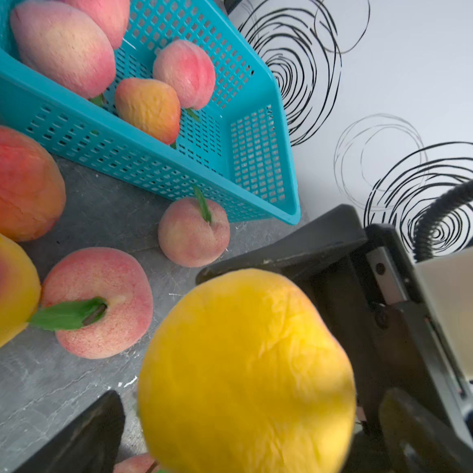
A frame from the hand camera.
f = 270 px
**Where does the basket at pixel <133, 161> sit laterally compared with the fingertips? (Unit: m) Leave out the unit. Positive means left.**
+0.107

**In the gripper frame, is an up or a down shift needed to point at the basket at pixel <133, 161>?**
up

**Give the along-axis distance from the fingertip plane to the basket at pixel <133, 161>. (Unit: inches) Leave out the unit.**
7.6

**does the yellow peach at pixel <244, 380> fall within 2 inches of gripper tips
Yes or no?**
yes

